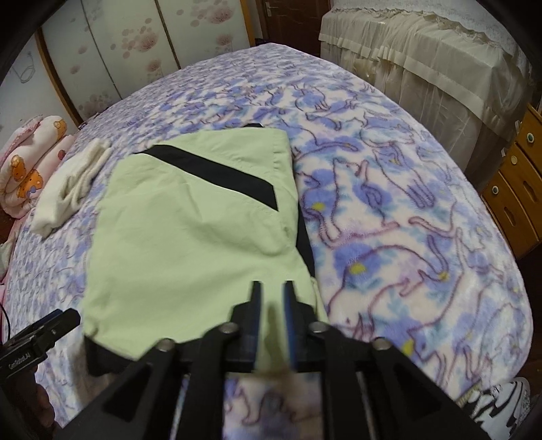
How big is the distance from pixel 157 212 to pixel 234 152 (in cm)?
11.7

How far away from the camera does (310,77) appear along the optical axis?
416 millimetres

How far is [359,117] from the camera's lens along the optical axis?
296 mm

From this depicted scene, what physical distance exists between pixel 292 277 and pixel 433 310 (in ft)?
0.469

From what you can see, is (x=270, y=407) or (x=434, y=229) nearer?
(x=270, y=407)

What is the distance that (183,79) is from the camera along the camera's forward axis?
740 mm

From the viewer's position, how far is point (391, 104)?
1.019ft

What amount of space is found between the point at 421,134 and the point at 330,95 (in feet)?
0.646

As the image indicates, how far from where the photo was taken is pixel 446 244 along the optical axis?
0.553 ft

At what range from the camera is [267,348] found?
144mm

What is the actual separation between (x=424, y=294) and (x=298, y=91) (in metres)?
0.440

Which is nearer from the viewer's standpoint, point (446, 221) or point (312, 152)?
point (446, 221)

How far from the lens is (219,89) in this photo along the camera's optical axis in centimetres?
47.9

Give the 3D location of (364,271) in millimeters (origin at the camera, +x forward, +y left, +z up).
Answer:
(180, -87, -36)

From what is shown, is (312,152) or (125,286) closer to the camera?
(125,286)

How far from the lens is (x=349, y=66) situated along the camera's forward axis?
3.012 ft

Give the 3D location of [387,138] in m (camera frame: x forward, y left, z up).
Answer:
(0.261, -0.179, 0.146)

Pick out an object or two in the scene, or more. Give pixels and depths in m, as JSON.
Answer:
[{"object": "green garment", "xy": [190, 237], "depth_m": 0.192}, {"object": "cat-print blanket", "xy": [406, 237], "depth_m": 0.185}]
